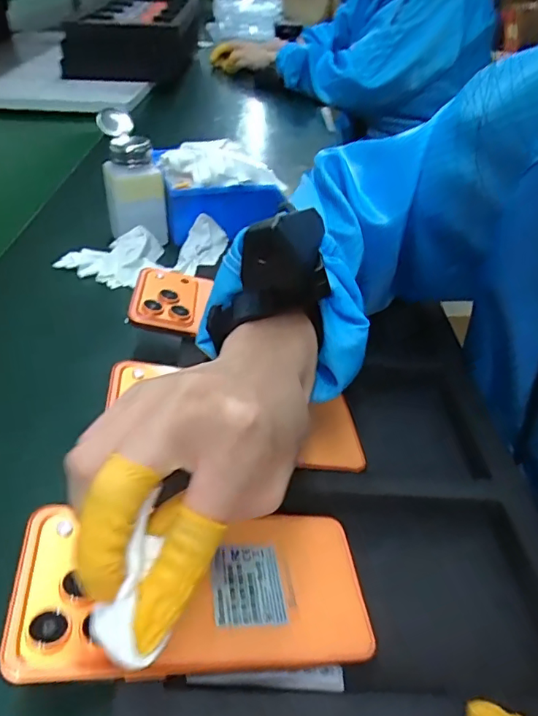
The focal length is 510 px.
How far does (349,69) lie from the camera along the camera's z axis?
931 mm

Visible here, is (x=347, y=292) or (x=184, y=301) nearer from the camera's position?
(x=347, y=292)

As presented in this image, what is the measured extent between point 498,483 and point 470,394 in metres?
0.09

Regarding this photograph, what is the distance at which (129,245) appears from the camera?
19.93 inches

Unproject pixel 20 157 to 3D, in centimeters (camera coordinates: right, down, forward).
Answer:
(-47.0, -37.7, 96.9)

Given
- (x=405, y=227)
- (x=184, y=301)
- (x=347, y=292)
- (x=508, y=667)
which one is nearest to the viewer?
(x=508, y=667)

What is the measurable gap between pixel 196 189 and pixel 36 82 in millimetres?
667

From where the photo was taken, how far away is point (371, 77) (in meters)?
0.94

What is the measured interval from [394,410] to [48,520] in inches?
9.53

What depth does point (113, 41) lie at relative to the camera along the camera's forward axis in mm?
899

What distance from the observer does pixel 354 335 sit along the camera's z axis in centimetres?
27.8

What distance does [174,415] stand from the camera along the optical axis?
185 mm

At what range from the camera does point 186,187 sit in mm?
523

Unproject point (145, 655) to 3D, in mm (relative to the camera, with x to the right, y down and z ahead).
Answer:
(-43, 103, 172)

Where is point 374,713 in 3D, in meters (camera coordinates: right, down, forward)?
(0.043, 0.147, 0.204)

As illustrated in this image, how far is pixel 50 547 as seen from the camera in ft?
0.74

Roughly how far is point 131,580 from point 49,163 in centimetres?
102.5

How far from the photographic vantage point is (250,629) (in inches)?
8.88

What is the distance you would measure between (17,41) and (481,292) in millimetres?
1278

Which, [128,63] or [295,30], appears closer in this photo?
[128,63]

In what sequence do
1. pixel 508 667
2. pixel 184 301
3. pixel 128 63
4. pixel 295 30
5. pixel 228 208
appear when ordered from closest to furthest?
pixel 508 667 < pixel 184 301 < pixel 228 208 < pixel 128 63 < pixel 295 30

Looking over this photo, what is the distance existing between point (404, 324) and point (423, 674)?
0.29 meters

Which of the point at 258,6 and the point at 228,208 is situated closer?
the point at 228,208
